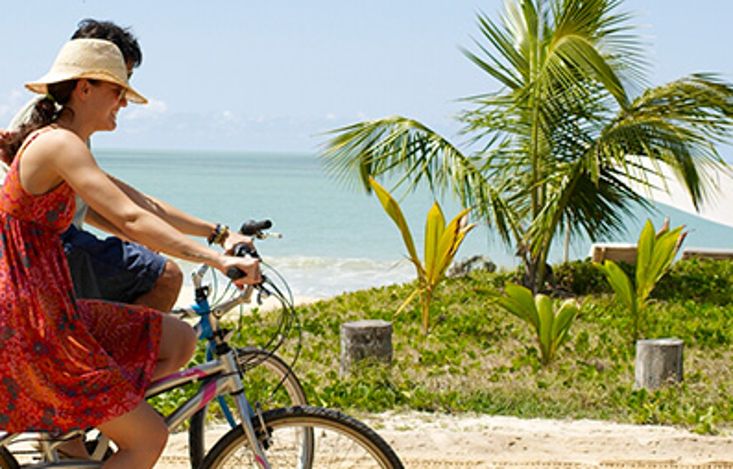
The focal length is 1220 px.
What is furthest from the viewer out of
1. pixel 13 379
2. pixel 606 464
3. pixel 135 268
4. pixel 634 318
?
pixel 634 318

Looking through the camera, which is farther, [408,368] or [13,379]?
[408,368]

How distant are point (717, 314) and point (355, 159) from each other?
3.31 metres

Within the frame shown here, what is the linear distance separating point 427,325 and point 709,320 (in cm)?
217

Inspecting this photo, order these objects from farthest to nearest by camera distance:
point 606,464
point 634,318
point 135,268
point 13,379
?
point 634,318
point 606,464
point 135,268
point 13,379

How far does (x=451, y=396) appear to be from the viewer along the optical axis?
6.26 m

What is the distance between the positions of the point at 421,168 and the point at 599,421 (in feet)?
17.1

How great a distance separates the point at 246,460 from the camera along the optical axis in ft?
11.6

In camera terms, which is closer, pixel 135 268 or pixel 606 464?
pixel 135 268

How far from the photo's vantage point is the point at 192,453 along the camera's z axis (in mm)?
4076

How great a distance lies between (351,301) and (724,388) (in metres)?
4.13

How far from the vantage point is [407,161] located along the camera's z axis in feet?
35.9

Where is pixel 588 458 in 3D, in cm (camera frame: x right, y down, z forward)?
(96, 97, 533)

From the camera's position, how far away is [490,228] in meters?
10.9

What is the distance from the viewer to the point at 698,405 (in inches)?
245

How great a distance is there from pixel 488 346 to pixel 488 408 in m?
2.12

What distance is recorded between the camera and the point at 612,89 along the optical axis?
10.1 metres

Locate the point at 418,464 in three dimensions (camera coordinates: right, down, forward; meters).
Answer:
(0.22, 0.99, 5.24)

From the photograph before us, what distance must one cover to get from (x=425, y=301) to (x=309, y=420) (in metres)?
5.44

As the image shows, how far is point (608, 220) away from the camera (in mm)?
11278

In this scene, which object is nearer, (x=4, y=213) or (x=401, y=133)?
(x=4, y=213)

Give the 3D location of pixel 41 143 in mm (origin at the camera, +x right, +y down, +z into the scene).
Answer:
(-821, -231, 3045)

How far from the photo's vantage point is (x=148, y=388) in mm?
3261
